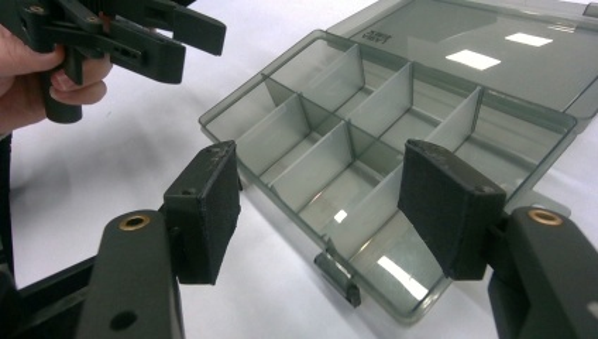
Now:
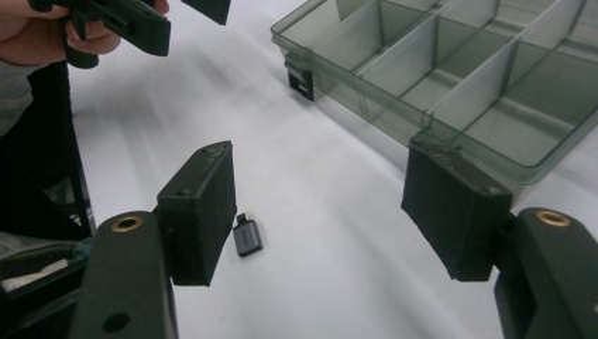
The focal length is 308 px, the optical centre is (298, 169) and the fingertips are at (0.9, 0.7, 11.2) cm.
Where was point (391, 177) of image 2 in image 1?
[306, 279]
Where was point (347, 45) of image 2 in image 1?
[272, 137]
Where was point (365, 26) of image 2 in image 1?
[288, 119]
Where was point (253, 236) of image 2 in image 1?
out of view
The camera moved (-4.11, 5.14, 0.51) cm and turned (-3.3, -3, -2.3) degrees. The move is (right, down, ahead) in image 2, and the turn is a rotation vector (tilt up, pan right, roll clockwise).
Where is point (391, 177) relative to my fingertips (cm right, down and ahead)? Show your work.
Same point in image 1: (306, 279)
Lens distortion: small
Corrected for the turn = (306, 279) rotated by (3.3, 3, 2.3) degrees = (318, 260)
Shift in y = 260 - 177 = 83 px
Pixels from centre = 260 - 169 = 91 px
Depth = (focal length * move down - pixels from centre * move ahead) / shift = (308 * 5.14 - 91 * 0.51) / 83 = (1583.12 - 46.41) / 83 = 1536.71 / 83 = 18.5 cm
Right of the camera = (x - centre x) * depth / focal length = (391 - 298) * 18.5 / 308 = 5.6 cm
Down from the camera = (y - centre y) * depth / focal length = (177 - 169) * 18.5 / 308 = 0.5 cm
From the fingertips = (right, down, depth) - fingertips = (5.6, 0.5, 18.5) - (0.9, 0.7, 11.2) = (4.7, -0.2, 7.3) cm
Between the fingers? no
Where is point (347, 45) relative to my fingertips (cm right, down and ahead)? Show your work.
Same point in image 1: (272, 137)
Lens distortion: small
Corrected for the turn = (272, 137) rotated by (3.3, 3, 2.3) degrees = (290, 118)
Shift in y = 118 - 45 = 73 px
Pixels from centre = 118 - 169 = -51 px
Depth = (focal length * move down - pixels from centre * move ahead) / shift = (308 * 5.14 - (-51) * 0.51) / 73 = (1583.12 - (-26.01)) / 73 = 1609.13 / 73 = 22.0 cm
Right of the camera = (x - centre x) * depth / focal length = (347 - 298) * 22.0 / 308 = 3.5 cm
Down from the camera = (y - centre y) * depth / focal length = (45 - 169) * 22.0 / 308 = -8.9 cm
From the fingertips = (right, down, depth) - fingertips = (3.5, -8.9, 22.0) - (0.9, 0.7, 11.2) = (2.6, -9.6, 10.8) cm
Between the fingers? no
